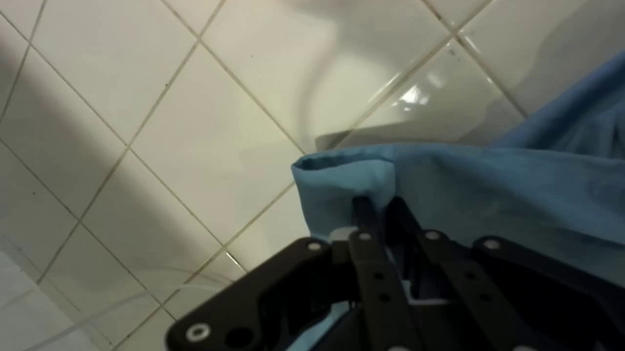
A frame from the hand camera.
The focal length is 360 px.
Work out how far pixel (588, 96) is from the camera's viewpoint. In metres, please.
0.167 meters
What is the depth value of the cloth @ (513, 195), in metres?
0.162 meters
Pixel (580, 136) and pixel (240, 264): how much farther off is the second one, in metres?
0.123 meters
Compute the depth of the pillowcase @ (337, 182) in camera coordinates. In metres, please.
0.168 meters
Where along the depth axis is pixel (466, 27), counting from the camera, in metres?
0.185 meters
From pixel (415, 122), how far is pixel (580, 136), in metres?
0.079 meters
